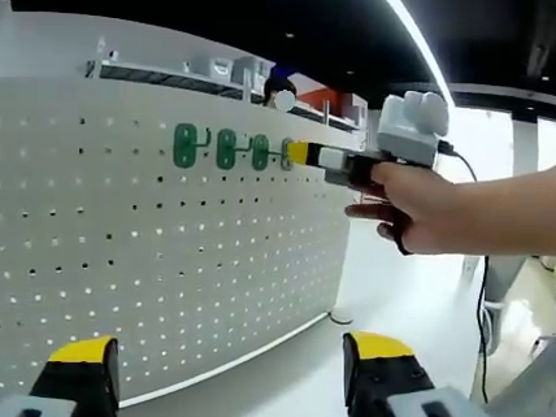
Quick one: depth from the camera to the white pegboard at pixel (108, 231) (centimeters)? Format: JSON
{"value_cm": 21.2}
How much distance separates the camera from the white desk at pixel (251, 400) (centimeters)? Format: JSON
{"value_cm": 30.6}
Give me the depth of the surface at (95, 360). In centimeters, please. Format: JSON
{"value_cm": 7.2}
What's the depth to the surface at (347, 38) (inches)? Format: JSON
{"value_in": 120.1}
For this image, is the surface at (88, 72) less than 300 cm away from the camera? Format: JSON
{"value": true}
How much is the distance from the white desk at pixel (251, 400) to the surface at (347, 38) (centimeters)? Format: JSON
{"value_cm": 383.2}
